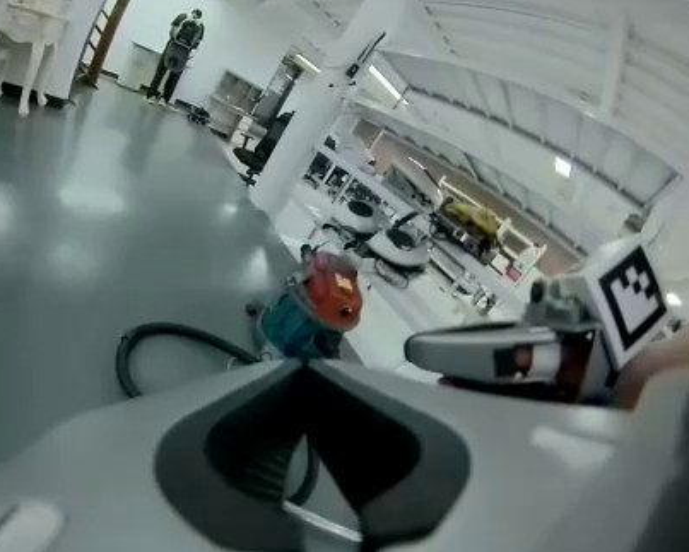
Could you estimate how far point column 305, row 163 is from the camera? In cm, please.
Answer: 193
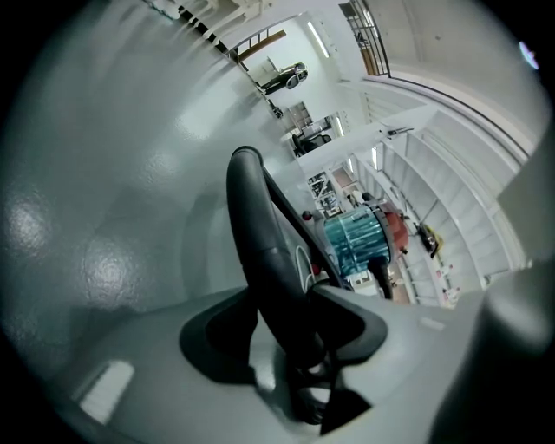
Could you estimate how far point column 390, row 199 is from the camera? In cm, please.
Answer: 98
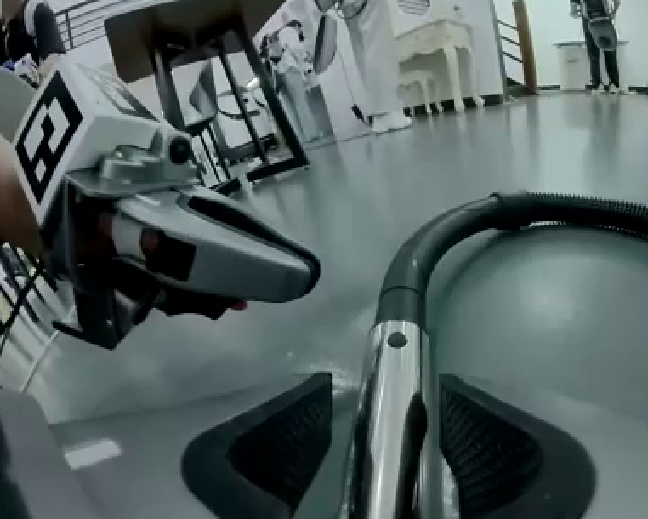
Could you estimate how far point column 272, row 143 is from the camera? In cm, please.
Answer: 358
